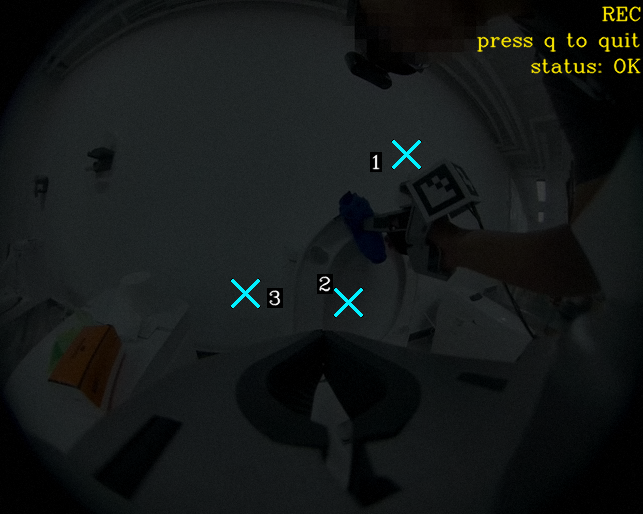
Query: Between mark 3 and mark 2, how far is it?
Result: 0.504 meters
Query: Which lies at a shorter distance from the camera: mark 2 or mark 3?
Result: Mark 2
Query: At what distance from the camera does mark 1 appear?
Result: 0.708 meters
